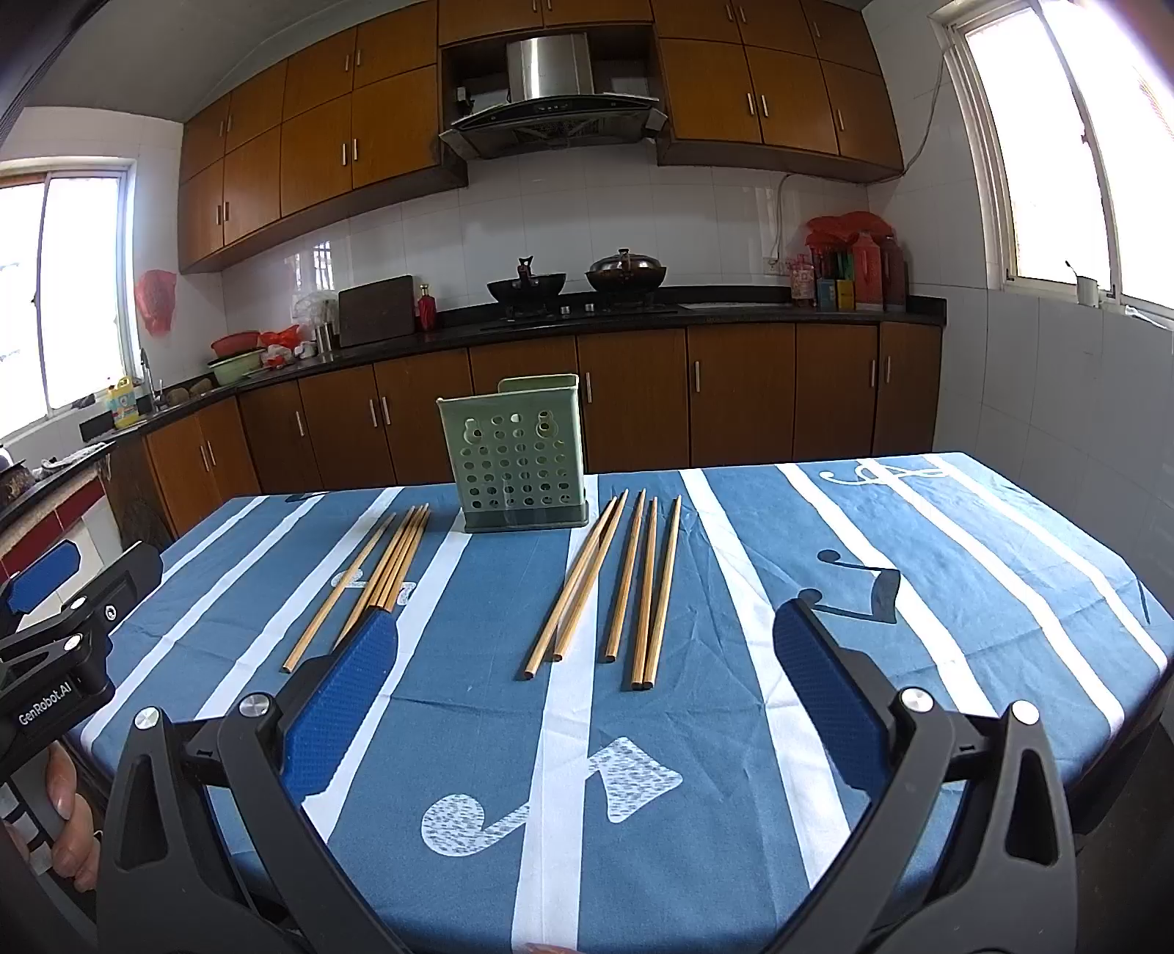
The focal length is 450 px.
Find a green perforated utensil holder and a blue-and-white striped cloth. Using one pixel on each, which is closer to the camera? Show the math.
Green perforated utensil holder: at (515, 445), depth ≈ 42.8 cm
Blue-and-white striped cloth: at (491, 809), depth ≈ 18.3 cm
Depths: 18.3 < 42.8
Closer to the camera: blue-and-white striped cloth
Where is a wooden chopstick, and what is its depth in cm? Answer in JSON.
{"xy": [637, 518], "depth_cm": 45.8}
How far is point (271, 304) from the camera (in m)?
1.973
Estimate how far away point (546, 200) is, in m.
1.816
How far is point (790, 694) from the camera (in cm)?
23.5
